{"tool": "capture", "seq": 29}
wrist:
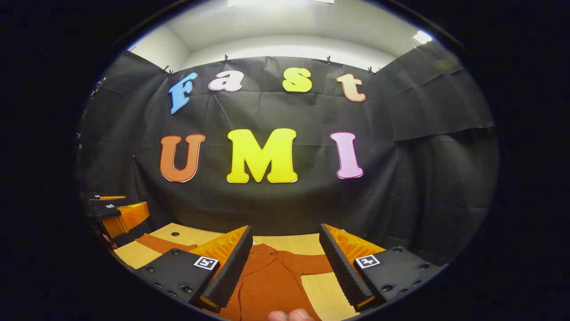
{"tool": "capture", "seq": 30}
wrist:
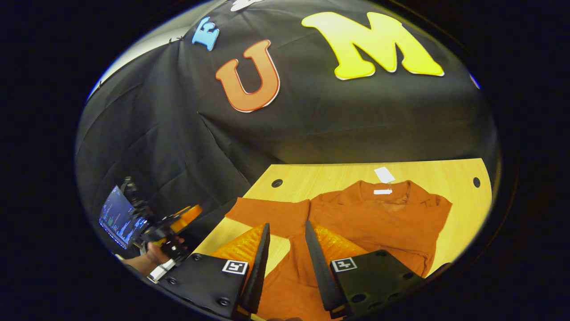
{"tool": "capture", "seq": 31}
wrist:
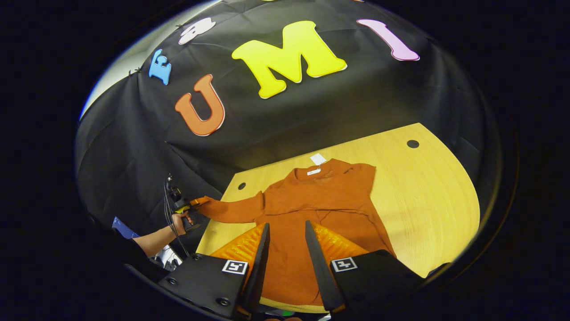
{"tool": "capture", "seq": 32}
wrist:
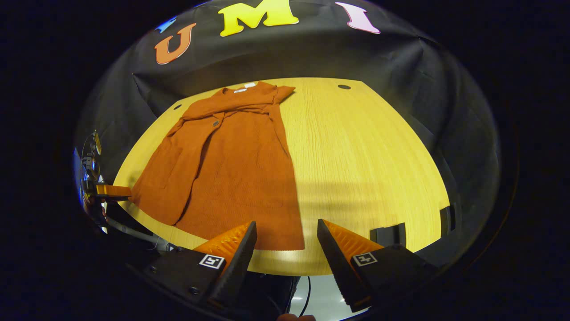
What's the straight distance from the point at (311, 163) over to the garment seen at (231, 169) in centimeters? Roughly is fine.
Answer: ~14 centimeters
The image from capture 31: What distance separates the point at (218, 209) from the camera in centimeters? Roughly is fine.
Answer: Looks like 55 centimeters.
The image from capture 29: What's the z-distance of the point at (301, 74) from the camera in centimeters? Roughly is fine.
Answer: Approximately 83 centimeters.
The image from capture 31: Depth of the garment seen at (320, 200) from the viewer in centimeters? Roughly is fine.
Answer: Estimated at 42 centimeters.
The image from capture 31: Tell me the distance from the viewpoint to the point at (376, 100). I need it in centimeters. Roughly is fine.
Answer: Close to 43 centimeters.
